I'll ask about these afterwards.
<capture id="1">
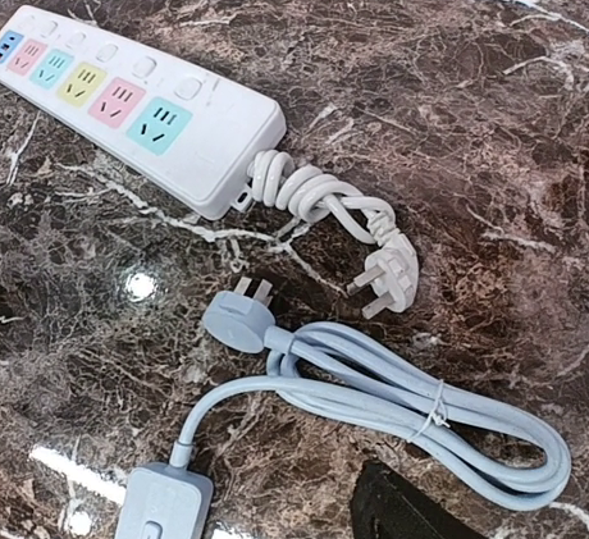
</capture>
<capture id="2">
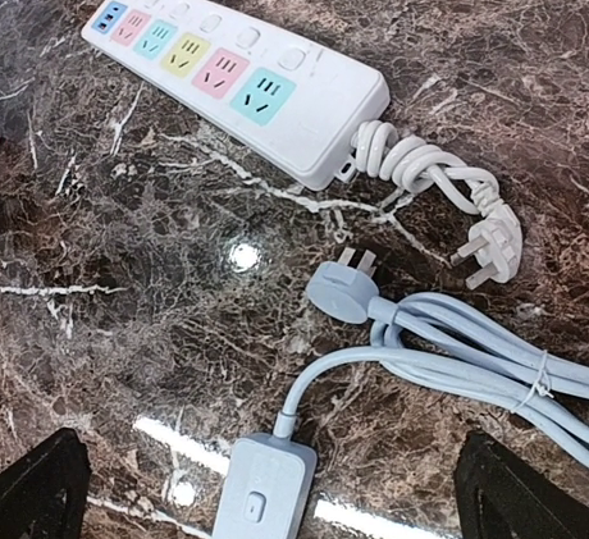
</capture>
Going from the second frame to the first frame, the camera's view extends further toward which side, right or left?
right

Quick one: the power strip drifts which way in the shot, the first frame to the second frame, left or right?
right

